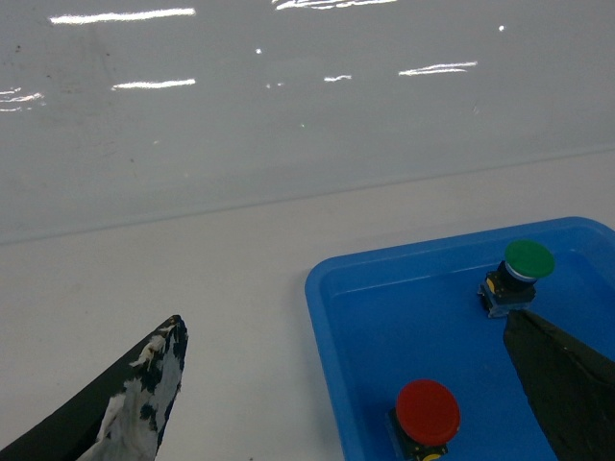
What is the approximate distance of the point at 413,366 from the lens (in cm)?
32.9

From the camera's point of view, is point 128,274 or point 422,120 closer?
point 128,274

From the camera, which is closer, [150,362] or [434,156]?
[150,362]

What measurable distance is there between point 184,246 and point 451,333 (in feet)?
0.946

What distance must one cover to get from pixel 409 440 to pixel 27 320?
0.358 m

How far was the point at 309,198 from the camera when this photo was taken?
1.584 feet

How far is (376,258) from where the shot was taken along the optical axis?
0.373 metres

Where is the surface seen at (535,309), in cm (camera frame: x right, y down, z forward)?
(20.5, 6.3, 36.8)

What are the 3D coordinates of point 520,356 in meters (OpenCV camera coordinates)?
(0.051, 0.029, 0.099)

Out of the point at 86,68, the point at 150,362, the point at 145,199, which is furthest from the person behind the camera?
the point at 145,199

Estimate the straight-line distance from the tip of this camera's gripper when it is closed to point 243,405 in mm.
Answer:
246

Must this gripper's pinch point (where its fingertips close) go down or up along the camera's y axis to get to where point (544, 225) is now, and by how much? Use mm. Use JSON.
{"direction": "up", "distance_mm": 41}

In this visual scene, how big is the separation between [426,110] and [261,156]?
8.27 inches

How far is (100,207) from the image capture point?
0.452m

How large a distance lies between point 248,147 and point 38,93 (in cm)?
21.2

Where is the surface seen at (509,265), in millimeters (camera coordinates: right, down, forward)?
(154, 18, 313)

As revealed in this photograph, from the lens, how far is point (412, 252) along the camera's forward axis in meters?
0.379

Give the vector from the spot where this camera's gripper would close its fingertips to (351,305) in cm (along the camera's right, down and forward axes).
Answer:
(2.3, 3.7, 27.1)

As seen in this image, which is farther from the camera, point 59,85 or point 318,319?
point 59,85

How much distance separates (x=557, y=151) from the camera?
1.822 ft

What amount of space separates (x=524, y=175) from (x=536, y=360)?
48.9 cm

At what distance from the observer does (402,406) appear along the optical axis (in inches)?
9.23

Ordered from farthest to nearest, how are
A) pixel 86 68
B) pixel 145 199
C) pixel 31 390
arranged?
pixel 145 199, pixel 86 68, pixel 31 390

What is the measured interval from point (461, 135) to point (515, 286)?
0.255 m

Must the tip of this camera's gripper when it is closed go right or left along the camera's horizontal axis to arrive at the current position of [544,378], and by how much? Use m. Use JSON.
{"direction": "right", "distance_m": 0.042}

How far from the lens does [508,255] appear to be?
12.46 inches

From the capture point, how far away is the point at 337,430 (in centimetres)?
26.9
